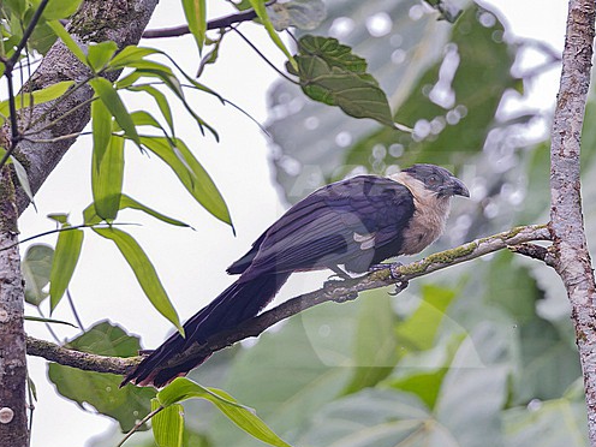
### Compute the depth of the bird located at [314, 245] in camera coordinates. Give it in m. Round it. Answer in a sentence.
Relative to the camera, the bird located at [314, 245] sits at a depth of 1.6 m.

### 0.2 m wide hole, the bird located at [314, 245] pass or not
Yep.

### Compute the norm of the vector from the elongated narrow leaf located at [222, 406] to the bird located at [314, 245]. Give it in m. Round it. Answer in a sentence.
The real-world distance between the elongated narrow leaf located at [222, 406] and the bird located at [314, 245] is approximately 0.2 m.

